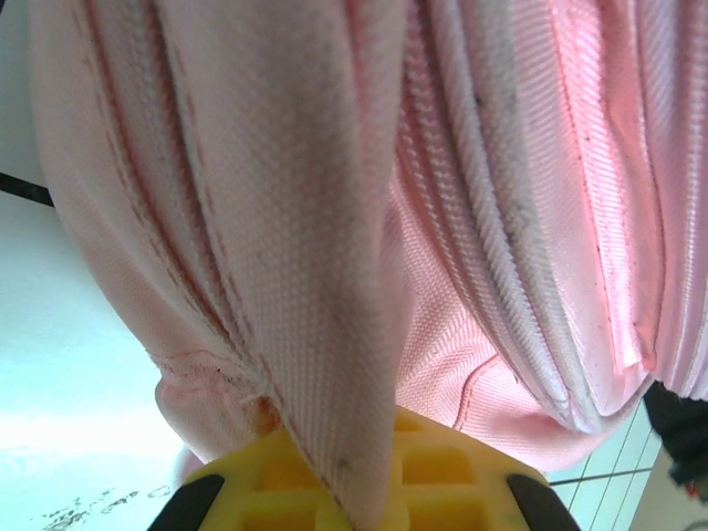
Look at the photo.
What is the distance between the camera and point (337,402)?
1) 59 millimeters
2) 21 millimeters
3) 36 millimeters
1
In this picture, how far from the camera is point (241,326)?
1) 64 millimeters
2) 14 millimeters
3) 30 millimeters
1
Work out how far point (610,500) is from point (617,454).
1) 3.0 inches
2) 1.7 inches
1
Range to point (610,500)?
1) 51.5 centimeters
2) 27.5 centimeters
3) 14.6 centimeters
1
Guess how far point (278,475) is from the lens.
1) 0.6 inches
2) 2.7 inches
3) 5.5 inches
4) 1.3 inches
2
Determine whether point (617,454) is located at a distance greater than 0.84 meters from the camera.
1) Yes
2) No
2
